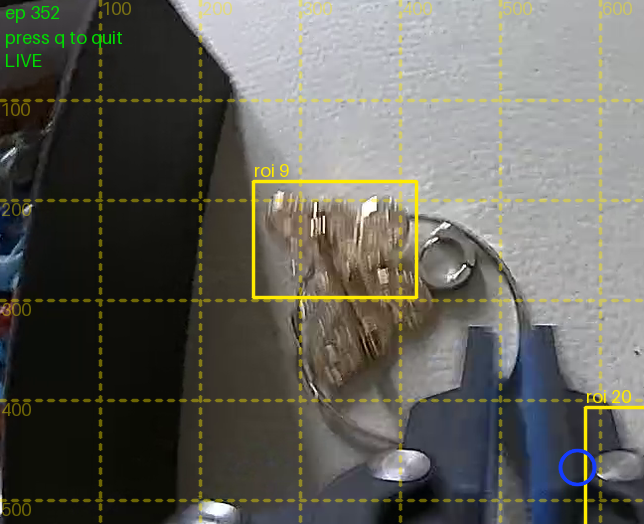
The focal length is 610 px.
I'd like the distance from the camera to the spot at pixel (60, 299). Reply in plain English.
Close to 10.3cm.
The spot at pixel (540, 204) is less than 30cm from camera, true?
Yep.
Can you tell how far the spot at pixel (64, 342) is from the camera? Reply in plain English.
Maybe 10.4cm.
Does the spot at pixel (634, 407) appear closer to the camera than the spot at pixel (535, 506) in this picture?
Nope.
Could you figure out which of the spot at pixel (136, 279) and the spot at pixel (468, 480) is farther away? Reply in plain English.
The spot at pixel (136, 279) lies farther out.
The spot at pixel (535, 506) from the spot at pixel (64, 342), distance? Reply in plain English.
Close to 8.2cm.
